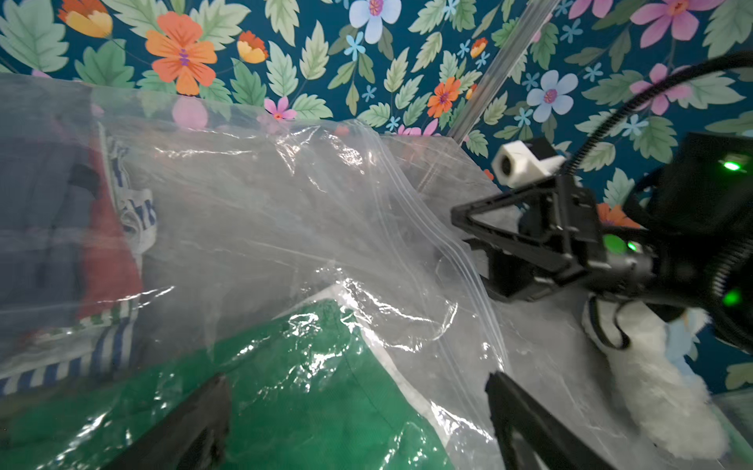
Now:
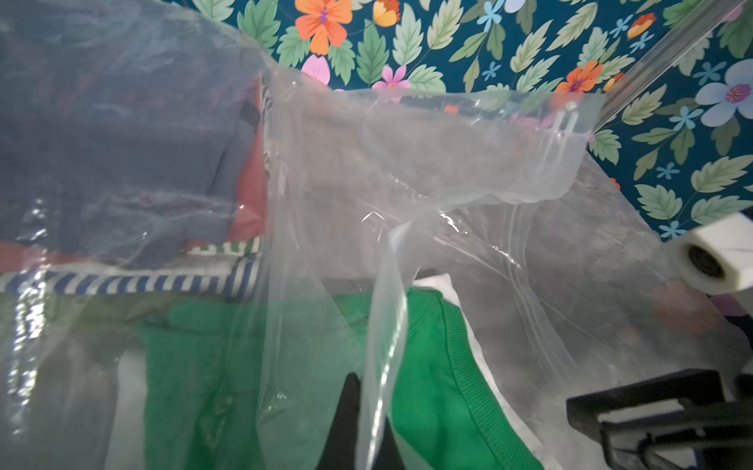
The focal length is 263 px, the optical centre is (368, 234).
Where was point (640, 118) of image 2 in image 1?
[495, 119]
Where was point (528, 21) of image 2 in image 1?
[388, 49]
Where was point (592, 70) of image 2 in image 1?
[453, 84]
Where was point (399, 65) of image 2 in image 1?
[280, 96]
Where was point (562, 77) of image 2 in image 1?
[430, 92]
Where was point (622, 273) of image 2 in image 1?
hidden
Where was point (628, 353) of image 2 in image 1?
[504, 317]
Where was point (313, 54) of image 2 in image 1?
[182, 95]
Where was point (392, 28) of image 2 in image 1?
[263, 64]
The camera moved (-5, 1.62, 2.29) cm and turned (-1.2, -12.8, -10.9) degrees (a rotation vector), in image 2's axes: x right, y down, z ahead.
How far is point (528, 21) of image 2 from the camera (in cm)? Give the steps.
Same point in image 1: (388, 49)
Lens distortion: small, but non-square pixels can throw off triangulation
Estimated depth ≈ 38.3 cm
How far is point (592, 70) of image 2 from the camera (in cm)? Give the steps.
Same point in image 1: (453, 84)
Lens distortion: small, but non-square pixels can throw off triangulation
Estimated depth ≈ 47.5 cm
